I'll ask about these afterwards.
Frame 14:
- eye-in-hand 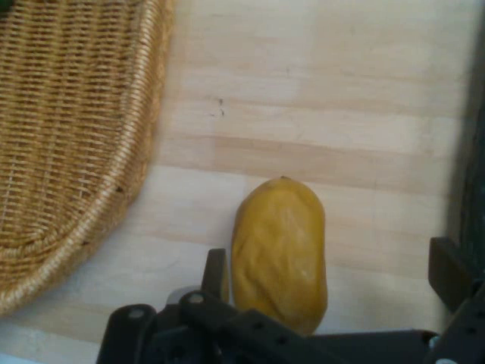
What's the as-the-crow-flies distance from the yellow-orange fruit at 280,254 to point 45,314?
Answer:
About 178 mm apart.
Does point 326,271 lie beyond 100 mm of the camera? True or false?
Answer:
True.
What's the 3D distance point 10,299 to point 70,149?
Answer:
About 123 mm, straight-line.
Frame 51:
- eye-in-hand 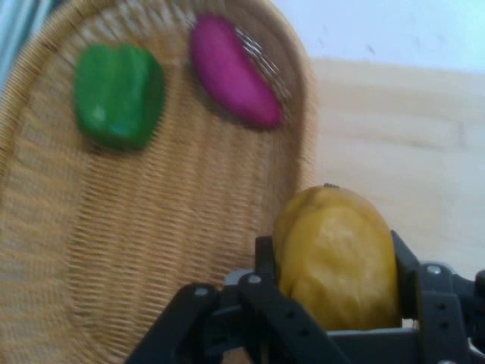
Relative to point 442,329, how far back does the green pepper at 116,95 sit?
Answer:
Close to 270 mm.
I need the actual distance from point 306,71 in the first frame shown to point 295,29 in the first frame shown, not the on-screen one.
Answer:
It comes to 32 mm.
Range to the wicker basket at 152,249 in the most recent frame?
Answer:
I'd say 396 mm.
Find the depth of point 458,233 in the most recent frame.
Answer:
358 mm, roughly.
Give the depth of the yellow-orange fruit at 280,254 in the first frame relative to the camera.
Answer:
I'd say 222 mm.
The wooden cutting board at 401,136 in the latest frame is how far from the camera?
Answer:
Its depth is about 386 mm.
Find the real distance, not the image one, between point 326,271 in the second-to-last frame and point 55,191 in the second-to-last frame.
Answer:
Straight line: 190 mm.
